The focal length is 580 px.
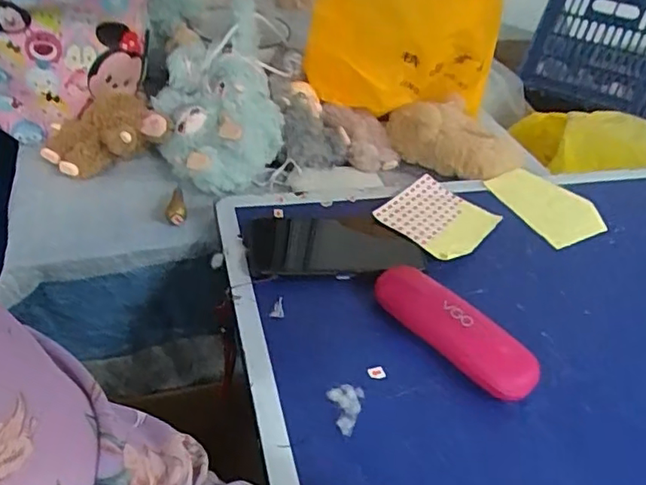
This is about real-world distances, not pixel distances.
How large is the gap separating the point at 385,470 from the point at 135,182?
0.413 metres

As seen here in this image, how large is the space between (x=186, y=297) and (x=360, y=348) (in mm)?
228

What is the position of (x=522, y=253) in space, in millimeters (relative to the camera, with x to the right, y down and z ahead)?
(202, 11, 583)

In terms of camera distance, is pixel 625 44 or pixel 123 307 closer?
pixel 123 307

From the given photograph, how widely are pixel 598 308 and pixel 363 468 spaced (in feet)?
0.936

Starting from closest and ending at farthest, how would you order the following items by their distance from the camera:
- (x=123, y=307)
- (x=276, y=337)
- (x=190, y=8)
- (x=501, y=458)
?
(x=501, y=458)
(x=276, y=337)
(x=123, y=307)
(x=190, y=8)

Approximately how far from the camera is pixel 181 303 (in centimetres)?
61.2

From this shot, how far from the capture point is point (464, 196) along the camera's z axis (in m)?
0.651

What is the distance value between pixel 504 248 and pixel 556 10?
114.5 centimetres

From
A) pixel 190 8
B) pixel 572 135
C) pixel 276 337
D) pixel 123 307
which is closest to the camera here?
pixel 276 337

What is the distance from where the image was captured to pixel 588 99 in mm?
1437

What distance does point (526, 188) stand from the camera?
0.656 m

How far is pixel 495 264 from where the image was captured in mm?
563

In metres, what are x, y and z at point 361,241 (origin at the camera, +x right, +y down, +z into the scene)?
(0.036, -0.001, 0.548)

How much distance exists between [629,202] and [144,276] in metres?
0.565

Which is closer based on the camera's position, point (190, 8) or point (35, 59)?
point (35, 59)

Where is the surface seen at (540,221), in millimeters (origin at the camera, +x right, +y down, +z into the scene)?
(234, -22, 619)

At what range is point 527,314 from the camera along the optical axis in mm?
521

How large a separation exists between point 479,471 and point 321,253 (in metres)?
0.230

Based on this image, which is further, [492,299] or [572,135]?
[572,135]

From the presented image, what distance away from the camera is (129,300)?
1.938 feet

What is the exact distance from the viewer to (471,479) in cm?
39.9

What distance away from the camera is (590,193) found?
0.689 m
